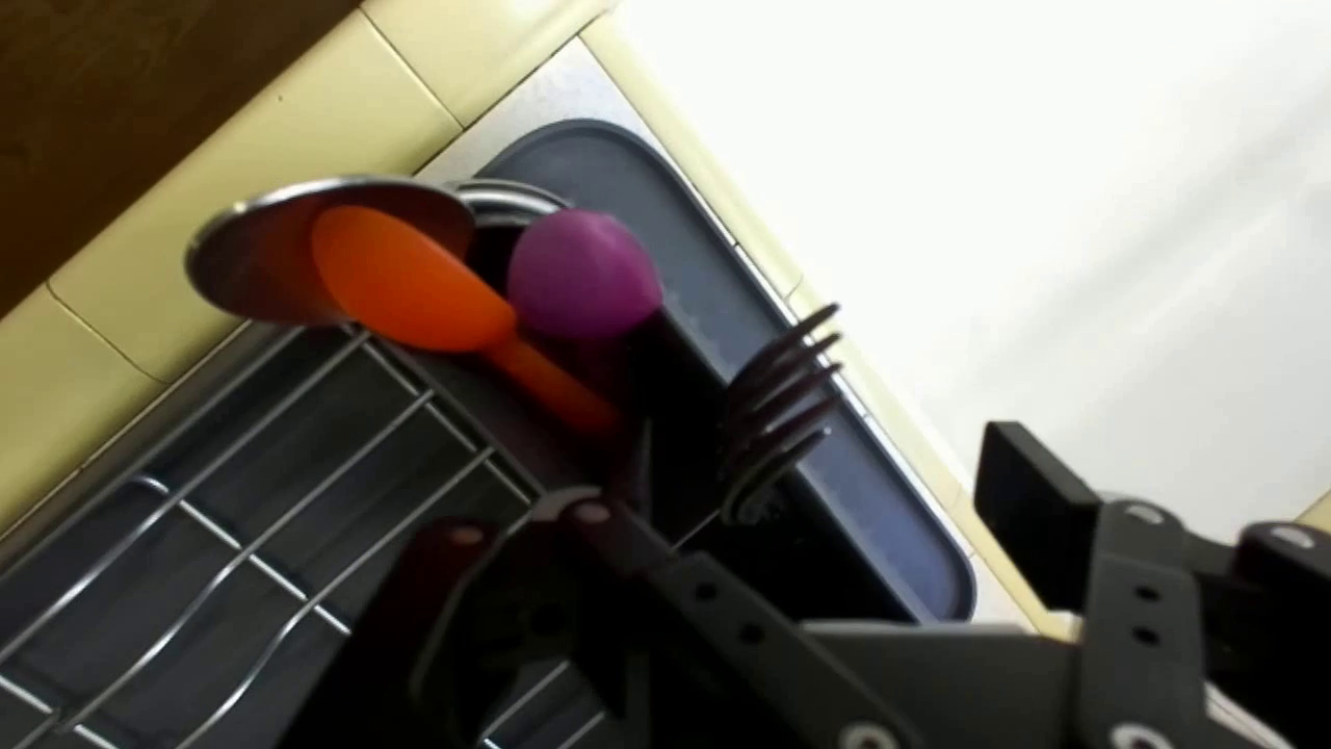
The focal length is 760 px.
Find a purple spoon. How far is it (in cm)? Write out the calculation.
Location: (583, 272)
Edge pixels: (516, 309), (641, 246)
Span in pixels = √((641 − 516)² + (309 − 246)²) = 140 px
Actual span ≈ 3.0 cm
Depth = focal length × actual span / span in pixels = 760 × 3.0 / 140 = 16.3 cm
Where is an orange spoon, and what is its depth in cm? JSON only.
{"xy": [406, 277], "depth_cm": 14.5}
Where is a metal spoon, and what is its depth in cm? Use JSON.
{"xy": [245, 256], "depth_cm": 12.2}
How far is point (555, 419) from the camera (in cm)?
22.4
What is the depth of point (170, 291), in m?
0.290
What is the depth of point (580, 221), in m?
0.144
